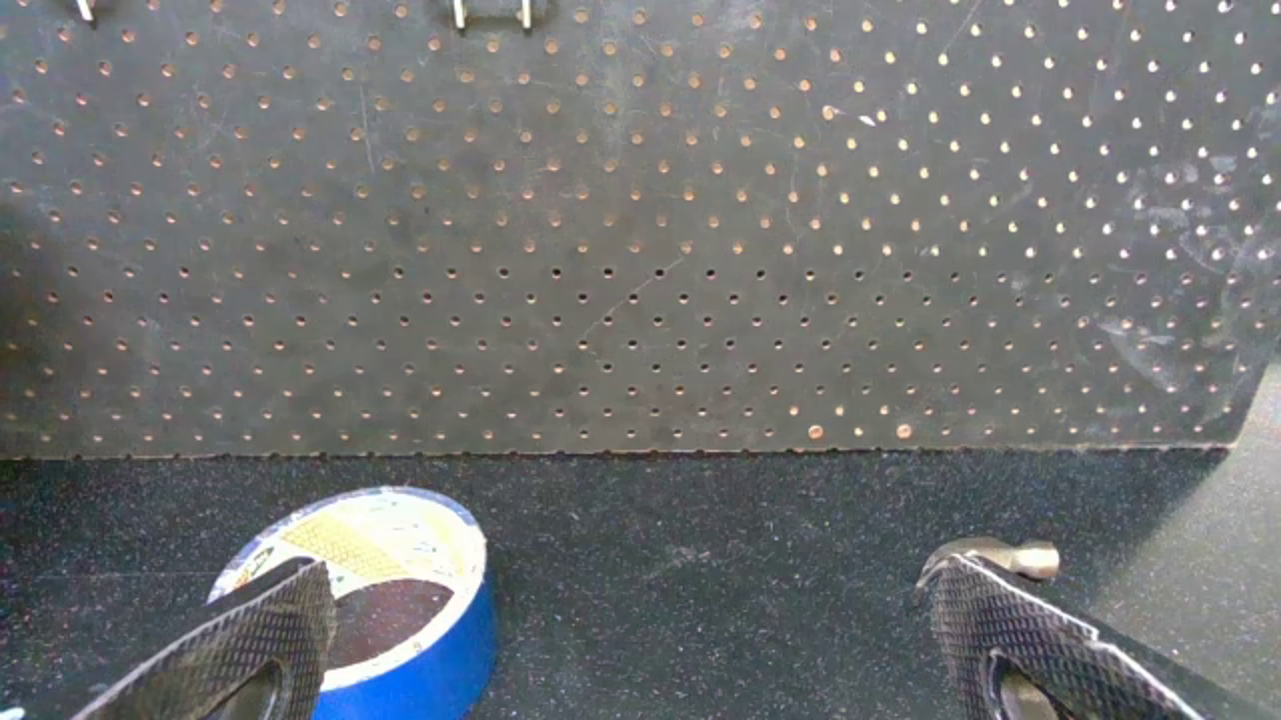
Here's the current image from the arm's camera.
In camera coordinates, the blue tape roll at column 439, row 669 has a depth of 22.1 centimeters.
